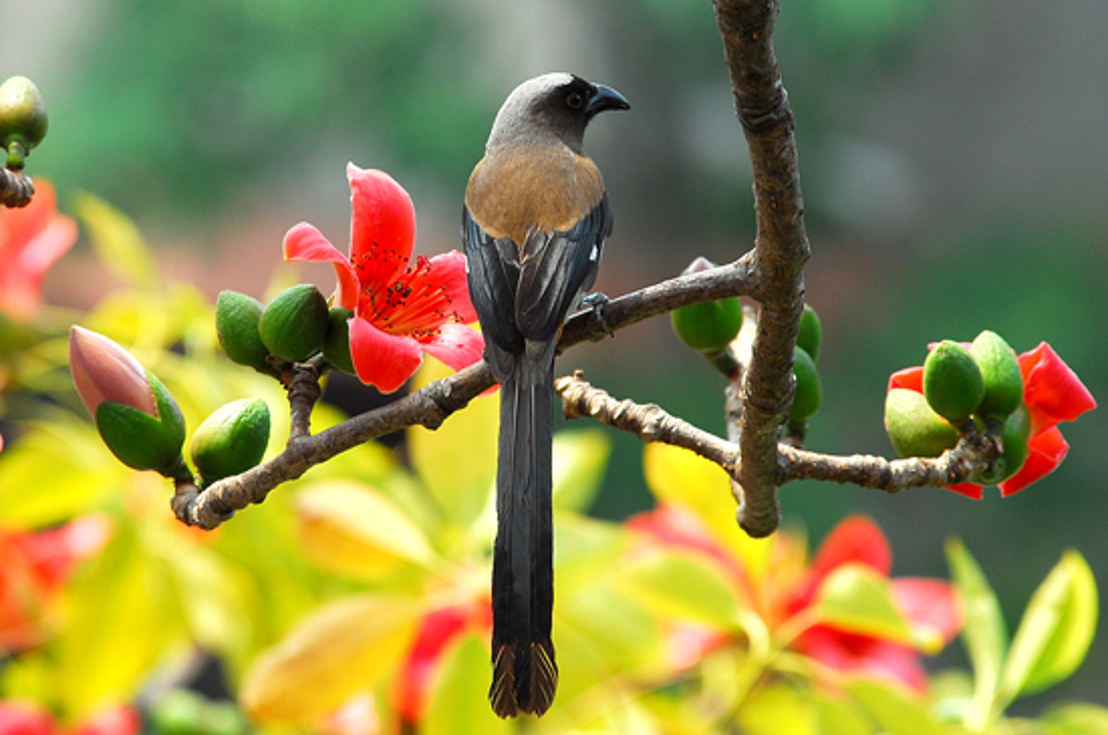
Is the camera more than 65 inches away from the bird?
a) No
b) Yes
a)
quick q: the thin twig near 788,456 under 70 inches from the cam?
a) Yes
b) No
a)
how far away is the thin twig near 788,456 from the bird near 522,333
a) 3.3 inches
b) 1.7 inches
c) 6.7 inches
c)
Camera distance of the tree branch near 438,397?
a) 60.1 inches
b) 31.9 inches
b)
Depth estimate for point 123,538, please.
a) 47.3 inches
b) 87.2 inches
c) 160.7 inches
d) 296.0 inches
a)
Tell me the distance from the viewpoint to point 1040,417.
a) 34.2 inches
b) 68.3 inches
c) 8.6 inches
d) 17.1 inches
a)
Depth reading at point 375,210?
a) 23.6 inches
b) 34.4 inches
b)
